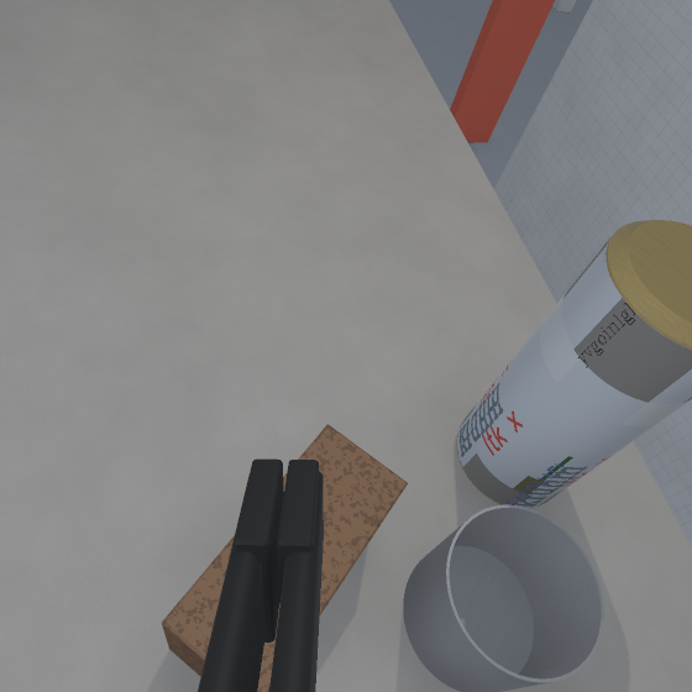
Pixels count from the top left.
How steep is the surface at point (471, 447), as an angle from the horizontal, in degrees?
90 degrees
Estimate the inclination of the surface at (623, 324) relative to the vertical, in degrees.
0 degrees
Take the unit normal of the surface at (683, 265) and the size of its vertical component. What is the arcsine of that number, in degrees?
90 degrees
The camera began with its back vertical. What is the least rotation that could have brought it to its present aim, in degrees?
53 degrees
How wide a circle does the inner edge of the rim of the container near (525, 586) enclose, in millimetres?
54 millimetres
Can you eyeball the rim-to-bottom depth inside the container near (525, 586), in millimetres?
48 millimetres
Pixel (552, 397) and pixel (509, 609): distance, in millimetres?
96 millimetres
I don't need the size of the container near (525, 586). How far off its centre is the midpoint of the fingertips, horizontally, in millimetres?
90 millimetres
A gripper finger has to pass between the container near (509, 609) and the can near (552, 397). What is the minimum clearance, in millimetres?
21 millimetres
